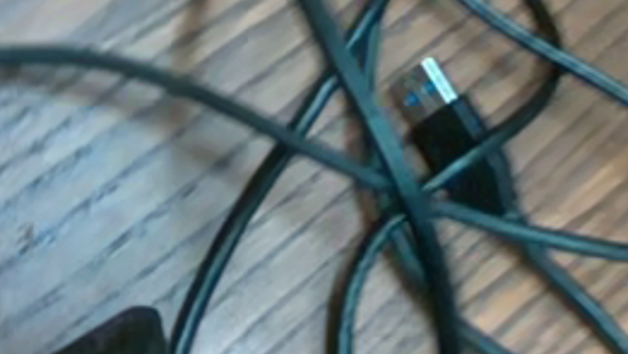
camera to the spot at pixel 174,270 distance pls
Approx. 0.174 metres.
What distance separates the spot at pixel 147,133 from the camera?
Approx. 0.179 metres.
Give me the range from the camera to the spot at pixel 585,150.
Approx. 0.208 metres.
